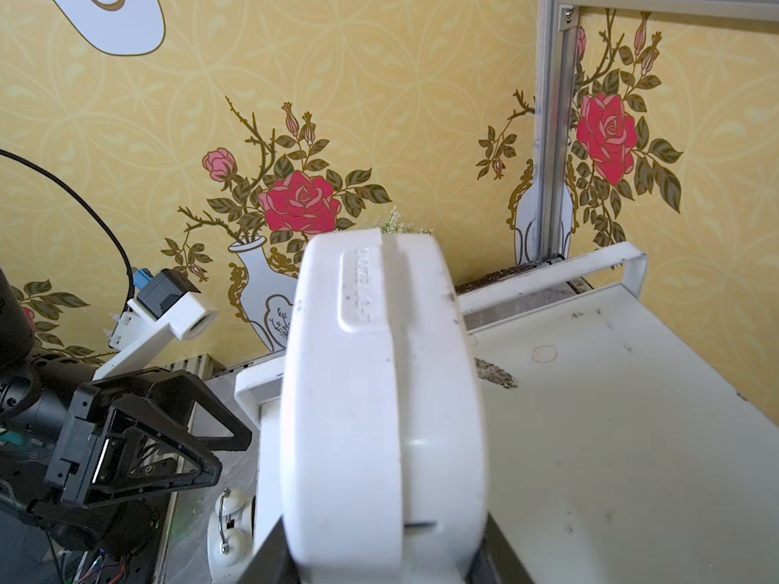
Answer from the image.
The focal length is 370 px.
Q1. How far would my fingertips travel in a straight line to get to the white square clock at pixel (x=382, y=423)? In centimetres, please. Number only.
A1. 4.3

